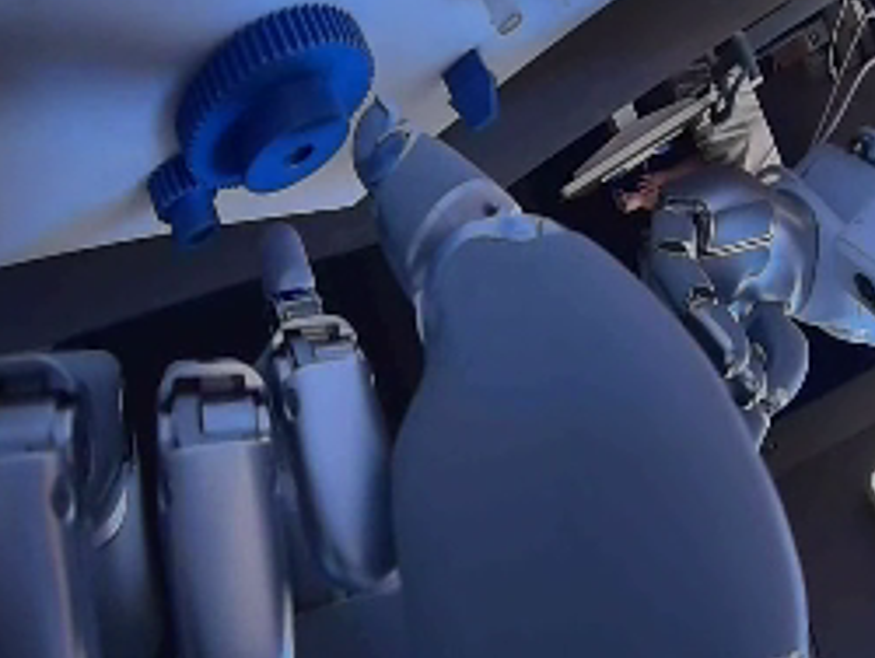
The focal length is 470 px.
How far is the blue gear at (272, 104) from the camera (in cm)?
12.4
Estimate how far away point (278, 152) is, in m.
0.130
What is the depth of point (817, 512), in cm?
177.1
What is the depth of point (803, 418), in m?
2.272
